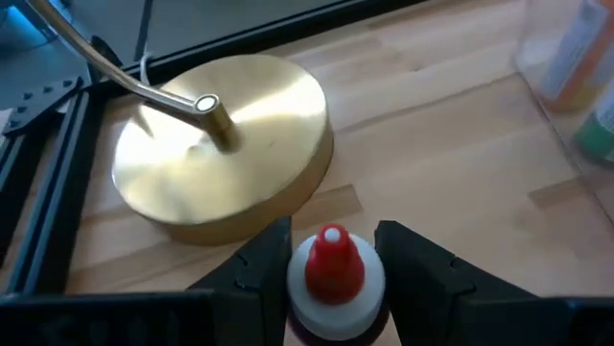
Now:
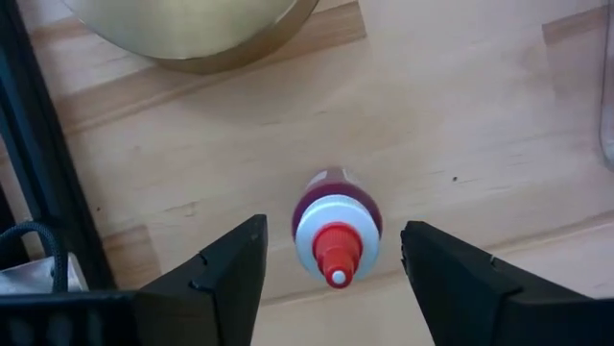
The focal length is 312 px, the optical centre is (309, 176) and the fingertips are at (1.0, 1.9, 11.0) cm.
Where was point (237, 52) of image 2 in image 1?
[237, 219]
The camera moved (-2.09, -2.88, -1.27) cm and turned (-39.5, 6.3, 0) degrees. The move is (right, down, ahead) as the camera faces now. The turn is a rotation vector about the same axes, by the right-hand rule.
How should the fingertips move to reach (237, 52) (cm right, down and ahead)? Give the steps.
Match in image 1: (237, 219)
Lens distortion: small
Without the rotation = (237, 219) rotated by (39.5, -6.3, 0) degrees = (183, -19)
Parallax in y = -19 - 52 = -71 px
Pixels from centre = -19 - 176 = -195 px
Depth = (focal length · move down - pixels from centre · move ahead) / parallax = (312 · (-2.88) - (-195) · (-1.27)) / (-71) = (-898.56 - 247.65) / (-71) = -1146.21 / (-71) = 16.1 cm
Right of the camera = (x - centre x) · depth / focal length = (237 - 309) · 16.1 / 312 = -3.7 cm
Down from the camera = (y - centre y) · depth / focal length = (52 - 176) · 16.1 / 312 = -6.4 cm
Offset = (right, down, depth) - fingertips = (-3.7, -6.4, 16.1) - (1.0, 1.9, 11.0) = (-4.7, -8.3, 5.1) cm
Is that point where the fingertips would close? no
